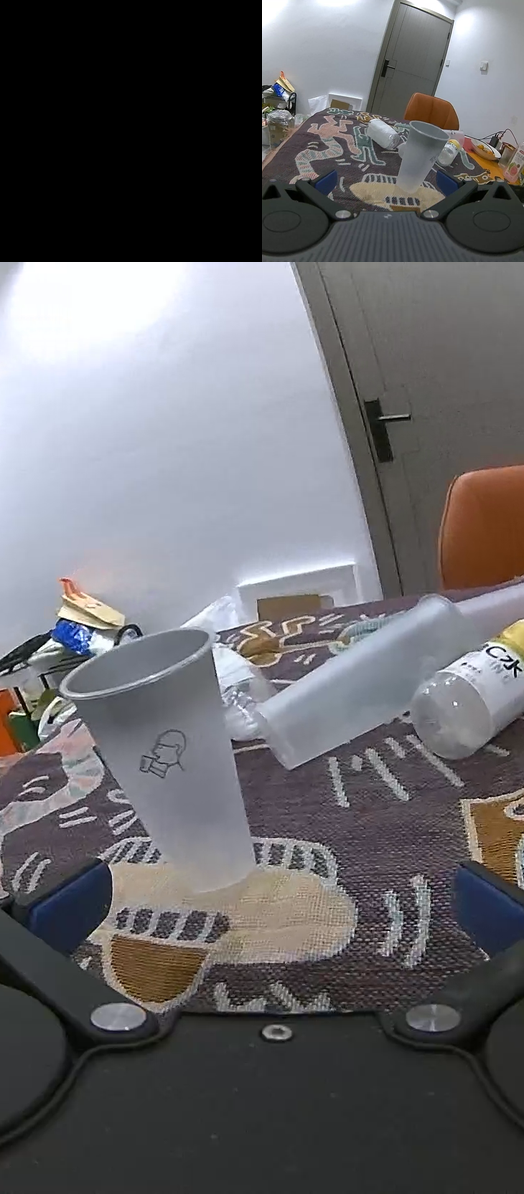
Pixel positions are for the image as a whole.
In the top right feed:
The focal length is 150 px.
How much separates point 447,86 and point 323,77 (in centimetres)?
157.5

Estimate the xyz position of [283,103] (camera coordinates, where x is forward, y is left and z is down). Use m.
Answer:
(1.492, 1.373, -0.356)

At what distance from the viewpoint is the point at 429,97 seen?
1117 mm

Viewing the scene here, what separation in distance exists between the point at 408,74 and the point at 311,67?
127.8 centimetres

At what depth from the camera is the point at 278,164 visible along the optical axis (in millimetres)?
260

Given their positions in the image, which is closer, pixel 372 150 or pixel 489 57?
pixel 372 150

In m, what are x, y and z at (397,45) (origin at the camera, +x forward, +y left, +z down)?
(1.699, -0.064, -1.100)

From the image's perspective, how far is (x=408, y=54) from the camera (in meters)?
1.78

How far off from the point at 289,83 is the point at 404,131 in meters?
1.76

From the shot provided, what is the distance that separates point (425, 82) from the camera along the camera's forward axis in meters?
1.97

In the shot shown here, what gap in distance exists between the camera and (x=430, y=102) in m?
1.12

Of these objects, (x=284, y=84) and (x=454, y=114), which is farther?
(x=284, y=84)

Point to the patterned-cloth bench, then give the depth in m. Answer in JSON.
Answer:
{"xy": [340, 153], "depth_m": 0.381}

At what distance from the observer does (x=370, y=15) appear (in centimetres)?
146.5

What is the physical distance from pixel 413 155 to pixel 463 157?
1.201 feet

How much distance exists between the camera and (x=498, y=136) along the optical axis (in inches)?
30.08

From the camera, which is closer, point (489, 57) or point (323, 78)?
point (489, 57)

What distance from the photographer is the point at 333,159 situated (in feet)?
1.14
